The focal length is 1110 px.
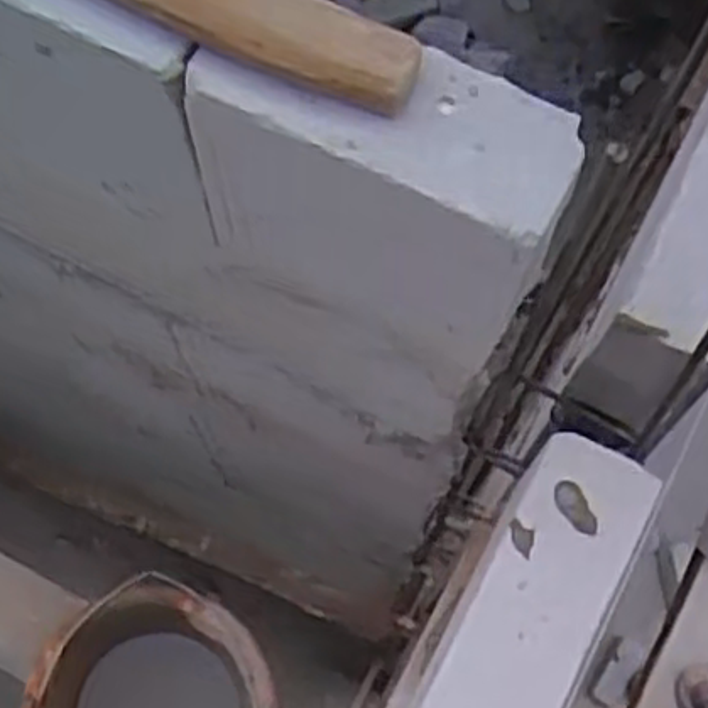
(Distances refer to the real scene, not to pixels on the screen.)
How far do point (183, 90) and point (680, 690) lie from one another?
0.969 m

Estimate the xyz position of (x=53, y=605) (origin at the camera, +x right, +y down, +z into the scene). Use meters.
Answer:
(-0.367, 0.307, 1.339)

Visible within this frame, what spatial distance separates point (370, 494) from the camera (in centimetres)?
127.7

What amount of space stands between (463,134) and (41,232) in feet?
1.602

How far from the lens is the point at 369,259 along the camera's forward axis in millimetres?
610

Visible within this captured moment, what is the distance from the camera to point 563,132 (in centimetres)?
53.1

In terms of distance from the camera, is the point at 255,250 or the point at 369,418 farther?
the point at 369,418

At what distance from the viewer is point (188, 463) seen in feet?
5.670

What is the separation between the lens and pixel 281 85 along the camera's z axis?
20.64 inches

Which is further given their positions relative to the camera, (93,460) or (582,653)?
(93,460)

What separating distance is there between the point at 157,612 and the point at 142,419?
443 millimetres

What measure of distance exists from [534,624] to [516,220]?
279 millimetres

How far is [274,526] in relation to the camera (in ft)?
6.114

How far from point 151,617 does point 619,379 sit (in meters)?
0.618

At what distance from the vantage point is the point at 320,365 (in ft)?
2.765

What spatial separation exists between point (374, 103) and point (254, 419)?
69.9cm

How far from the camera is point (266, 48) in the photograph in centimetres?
50.8

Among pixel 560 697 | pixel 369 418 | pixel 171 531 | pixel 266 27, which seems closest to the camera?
pixel 266 27

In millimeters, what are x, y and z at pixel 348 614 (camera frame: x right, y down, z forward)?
(-7, 351, 1477)

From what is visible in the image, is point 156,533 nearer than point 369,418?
No

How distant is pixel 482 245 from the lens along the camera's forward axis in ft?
1.752

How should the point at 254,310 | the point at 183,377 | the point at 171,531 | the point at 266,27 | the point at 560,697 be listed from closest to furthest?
1. the point at 266,27
2. the point at 560,697
3. the point at 254,310
4. the point at 183,377
5. the point at 171,531

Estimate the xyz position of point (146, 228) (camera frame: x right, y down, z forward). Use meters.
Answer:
(-0.139, -0.083, 0.751)
